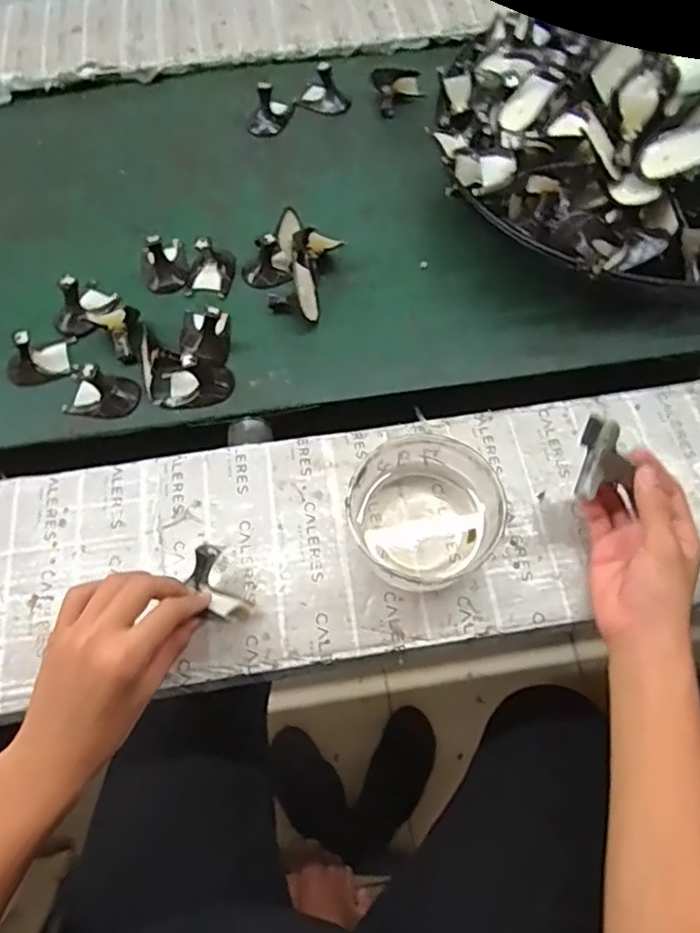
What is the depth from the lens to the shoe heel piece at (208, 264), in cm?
64.2
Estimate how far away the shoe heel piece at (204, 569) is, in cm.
45.8
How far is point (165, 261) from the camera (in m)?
0.632
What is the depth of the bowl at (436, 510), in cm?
49.0
